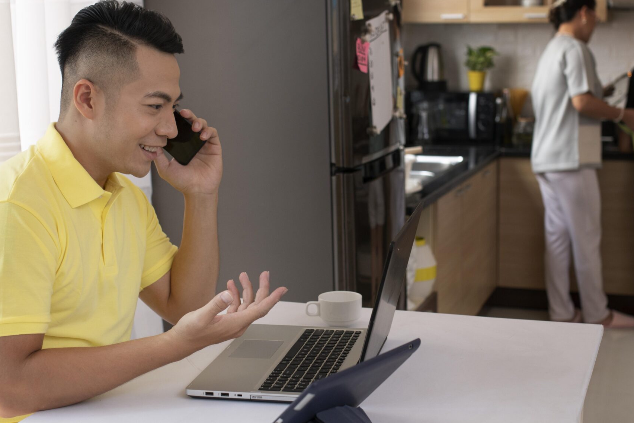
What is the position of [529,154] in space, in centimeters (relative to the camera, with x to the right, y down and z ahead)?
(105, -28, 414)

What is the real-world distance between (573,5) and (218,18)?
1.95m

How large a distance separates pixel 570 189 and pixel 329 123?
185 cm

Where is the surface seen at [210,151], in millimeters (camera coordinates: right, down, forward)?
(-209, -119, 1677)

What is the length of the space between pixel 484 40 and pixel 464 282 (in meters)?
1.65

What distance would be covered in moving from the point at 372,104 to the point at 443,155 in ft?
5.26

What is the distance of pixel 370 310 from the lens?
1.75 meters

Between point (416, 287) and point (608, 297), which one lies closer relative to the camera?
point (416, 287)

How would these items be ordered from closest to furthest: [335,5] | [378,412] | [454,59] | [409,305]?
1. [378,412]
2. [335,5]
3. [409,305]
4. [454,59]

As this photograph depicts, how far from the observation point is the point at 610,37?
4.50 meters

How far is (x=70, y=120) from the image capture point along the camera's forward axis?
1.40 metres

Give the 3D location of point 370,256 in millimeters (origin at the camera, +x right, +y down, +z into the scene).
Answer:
(164, 137, 2595)

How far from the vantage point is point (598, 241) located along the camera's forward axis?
3915mm

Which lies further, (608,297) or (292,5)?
(608,297)

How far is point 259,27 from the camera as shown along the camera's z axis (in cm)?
234

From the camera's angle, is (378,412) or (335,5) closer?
(378,412)

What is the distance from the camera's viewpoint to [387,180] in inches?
106

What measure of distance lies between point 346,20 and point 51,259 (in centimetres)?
127

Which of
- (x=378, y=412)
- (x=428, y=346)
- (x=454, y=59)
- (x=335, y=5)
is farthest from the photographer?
(x=454, y=59)

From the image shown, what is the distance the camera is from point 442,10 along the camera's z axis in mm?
4391

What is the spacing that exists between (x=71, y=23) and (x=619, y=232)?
3.31 metres

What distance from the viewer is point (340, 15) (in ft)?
7.56

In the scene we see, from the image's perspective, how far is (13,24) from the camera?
2023 millimetres
